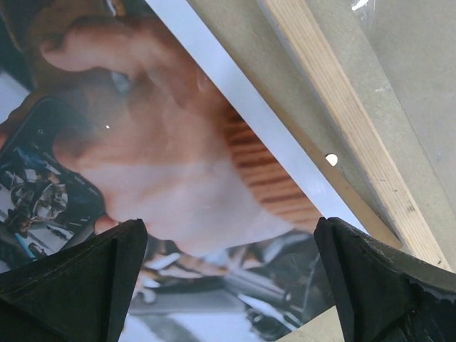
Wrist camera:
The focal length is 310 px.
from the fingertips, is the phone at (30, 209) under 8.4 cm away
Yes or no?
No
